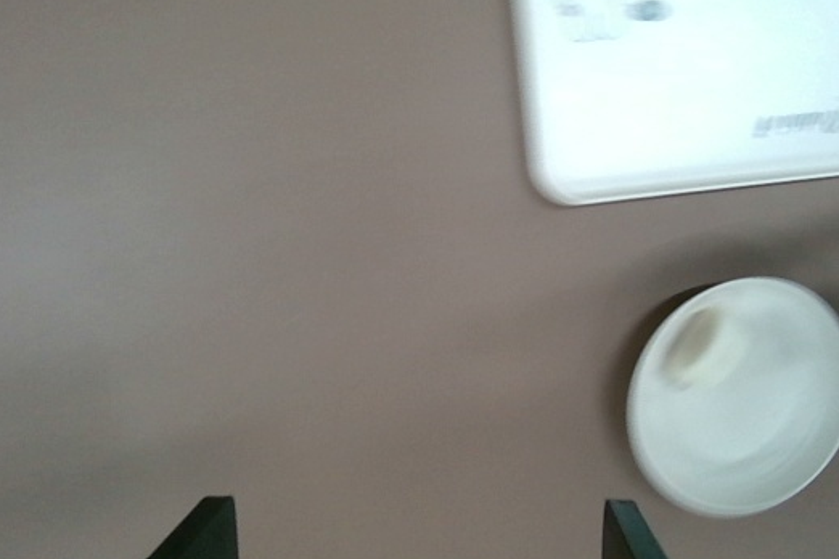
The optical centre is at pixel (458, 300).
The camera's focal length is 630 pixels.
how far is the bun from the camera along each axis (x right, y down, z forward)? give three numbers in centimetres. 20.1, 4.2, 52.0
